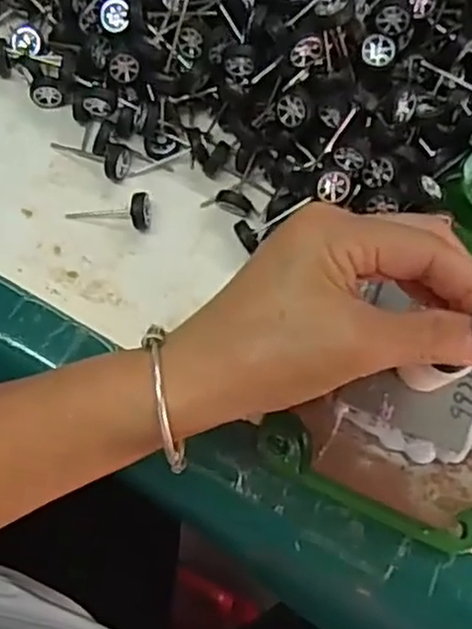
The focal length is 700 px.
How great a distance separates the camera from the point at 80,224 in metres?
0.39

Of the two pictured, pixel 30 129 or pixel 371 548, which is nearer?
pixel 371 548

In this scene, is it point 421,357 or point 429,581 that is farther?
point 429,581

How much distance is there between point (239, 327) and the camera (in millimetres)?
265

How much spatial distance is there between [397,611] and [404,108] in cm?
24.9

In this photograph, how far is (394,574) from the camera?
352 millimetres

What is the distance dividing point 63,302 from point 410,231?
0.618 ft

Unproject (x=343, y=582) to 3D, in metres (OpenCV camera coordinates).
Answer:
(0.053, 0.135, 0.359)

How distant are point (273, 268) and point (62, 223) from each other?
166 millimetres

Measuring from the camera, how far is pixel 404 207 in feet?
1.23

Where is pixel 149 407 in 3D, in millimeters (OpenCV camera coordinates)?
(-33, 35, 262)

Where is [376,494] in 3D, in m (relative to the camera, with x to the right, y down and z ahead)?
(0.064, 0.084, 0.334)

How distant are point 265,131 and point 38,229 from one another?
0.14 metres

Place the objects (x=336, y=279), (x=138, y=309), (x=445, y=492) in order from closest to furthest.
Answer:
(x=336, y=279) < (x=445, y=492) < (x=138, y=309)

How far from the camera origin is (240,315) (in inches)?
10.50

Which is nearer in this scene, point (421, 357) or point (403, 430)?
point (421, 357)

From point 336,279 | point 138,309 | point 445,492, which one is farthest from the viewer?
point 138,309

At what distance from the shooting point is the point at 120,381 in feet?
0.87

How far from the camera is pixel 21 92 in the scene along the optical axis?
404mm

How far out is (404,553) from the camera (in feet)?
1.16

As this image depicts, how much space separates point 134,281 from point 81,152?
0.278 feet

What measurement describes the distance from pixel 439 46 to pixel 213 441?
235mm

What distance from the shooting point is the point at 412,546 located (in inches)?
13.98
